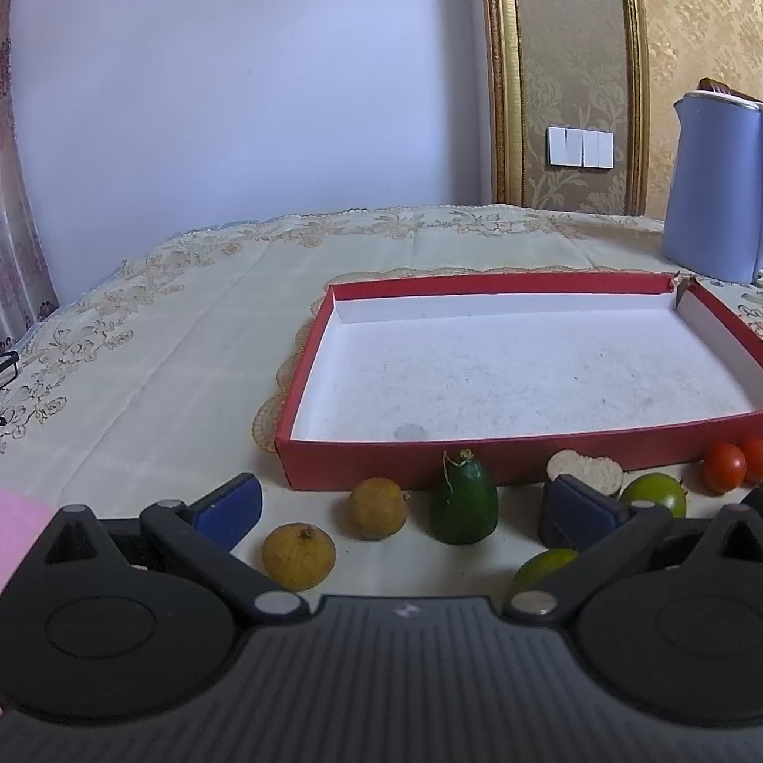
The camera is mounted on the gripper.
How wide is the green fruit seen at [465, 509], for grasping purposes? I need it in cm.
2.7 cm
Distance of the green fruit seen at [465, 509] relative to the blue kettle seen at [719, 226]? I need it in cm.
46.7 cm
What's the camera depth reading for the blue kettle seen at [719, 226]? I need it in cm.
39.4 cm
